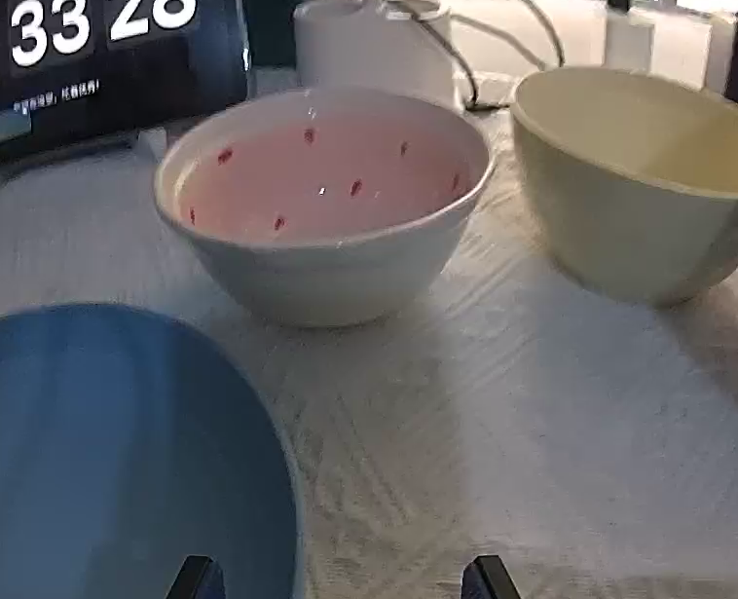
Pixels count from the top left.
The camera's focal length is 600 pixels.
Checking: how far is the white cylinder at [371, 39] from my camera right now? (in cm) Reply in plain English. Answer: It's about 32.3 centimeters away.
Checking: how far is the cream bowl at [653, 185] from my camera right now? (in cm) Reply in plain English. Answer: It's about 17.5 centimeters away.
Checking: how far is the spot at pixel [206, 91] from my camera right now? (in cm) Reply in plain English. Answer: It's about 34.5 centimeters away.
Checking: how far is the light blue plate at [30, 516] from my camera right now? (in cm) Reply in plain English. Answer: It's about 15.9 centimeters away.
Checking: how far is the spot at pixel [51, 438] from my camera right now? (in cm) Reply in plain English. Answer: It's about 17.9 centimeters away.
